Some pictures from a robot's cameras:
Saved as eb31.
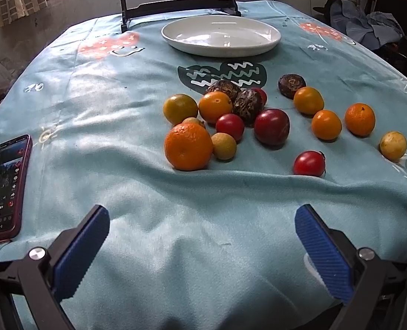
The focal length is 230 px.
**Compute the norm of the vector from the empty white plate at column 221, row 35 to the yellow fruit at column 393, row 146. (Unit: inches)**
16.5 inches.

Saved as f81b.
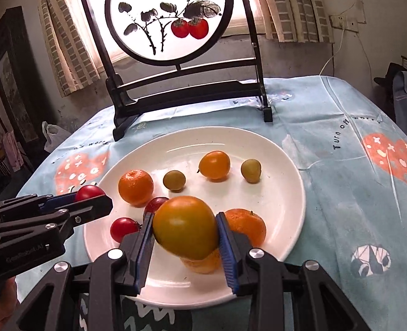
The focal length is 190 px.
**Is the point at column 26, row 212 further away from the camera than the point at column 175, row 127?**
No.

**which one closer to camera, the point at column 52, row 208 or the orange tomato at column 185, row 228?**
The orange tomato at column 185, row 228.

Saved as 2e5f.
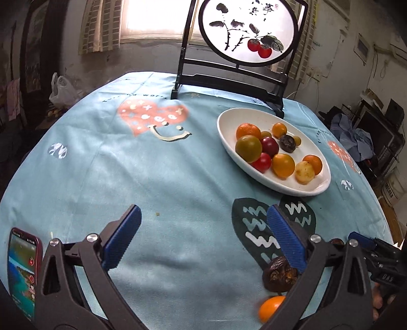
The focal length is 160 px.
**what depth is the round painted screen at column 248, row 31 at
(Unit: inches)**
12.9 inches.

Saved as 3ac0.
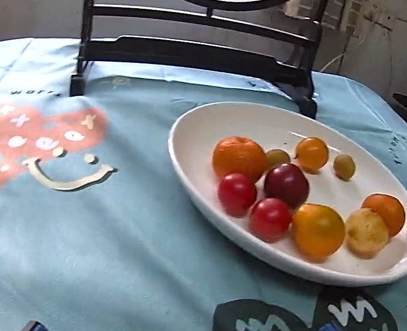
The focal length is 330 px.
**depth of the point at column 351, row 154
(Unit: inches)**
14.9 inches.

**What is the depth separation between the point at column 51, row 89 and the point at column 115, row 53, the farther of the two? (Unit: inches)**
2.4 inches.

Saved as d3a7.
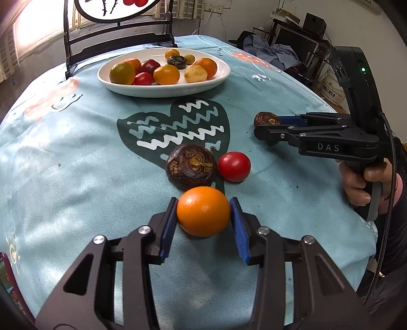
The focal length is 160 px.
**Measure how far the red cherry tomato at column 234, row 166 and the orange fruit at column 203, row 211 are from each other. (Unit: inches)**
2.3 inches.

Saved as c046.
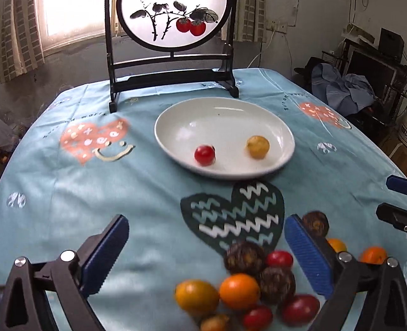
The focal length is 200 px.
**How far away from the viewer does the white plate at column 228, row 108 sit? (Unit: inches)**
17.2 inches.

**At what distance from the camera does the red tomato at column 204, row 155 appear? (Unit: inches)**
11.5 inches.

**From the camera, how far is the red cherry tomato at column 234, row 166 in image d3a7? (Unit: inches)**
5.4 inches.

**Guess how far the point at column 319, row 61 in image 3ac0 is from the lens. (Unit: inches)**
45.2 inches.

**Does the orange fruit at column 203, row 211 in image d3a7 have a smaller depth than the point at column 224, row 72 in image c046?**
Yes.

